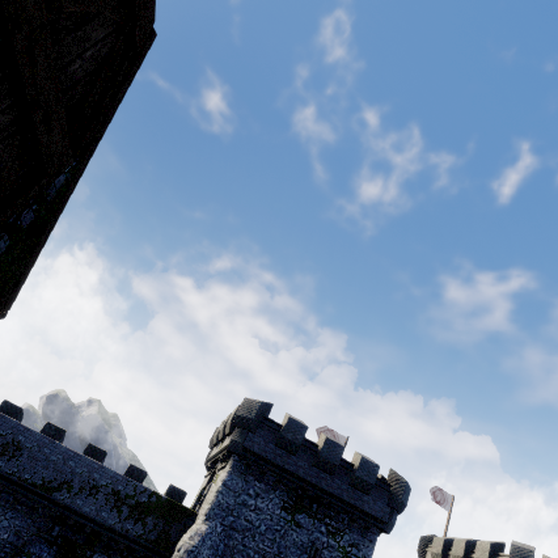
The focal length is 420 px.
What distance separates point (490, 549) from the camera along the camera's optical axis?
1028 inches

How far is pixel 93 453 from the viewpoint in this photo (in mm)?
26984

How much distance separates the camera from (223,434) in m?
27.4

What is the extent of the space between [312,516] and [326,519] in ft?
2.94

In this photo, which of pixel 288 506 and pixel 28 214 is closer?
pixel 28 214

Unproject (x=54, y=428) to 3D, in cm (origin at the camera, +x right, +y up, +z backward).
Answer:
(-1466, -999, -2712)

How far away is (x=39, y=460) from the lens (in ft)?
73.8

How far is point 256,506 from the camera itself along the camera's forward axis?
21902 millimetres

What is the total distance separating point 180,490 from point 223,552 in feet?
25.8

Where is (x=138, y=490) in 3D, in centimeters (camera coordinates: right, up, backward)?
(-801, -1217, -2298)

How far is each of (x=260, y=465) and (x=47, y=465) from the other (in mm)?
11572

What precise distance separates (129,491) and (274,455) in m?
8.45

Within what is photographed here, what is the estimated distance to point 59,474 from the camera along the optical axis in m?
22.4

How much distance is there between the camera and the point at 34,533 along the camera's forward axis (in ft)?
69.4

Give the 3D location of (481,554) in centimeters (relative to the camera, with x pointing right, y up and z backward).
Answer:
(1409, -1923, -2643)

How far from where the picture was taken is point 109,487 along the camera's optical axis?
22.7m

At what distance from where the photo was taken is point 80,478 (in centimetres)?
2255

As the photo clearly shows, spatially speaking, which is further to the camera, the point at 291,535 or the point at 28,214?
the point at 291,535

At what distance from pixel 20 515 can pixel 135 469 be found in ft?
23.2

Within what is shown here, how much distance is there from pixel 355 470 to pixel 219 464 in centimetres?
895
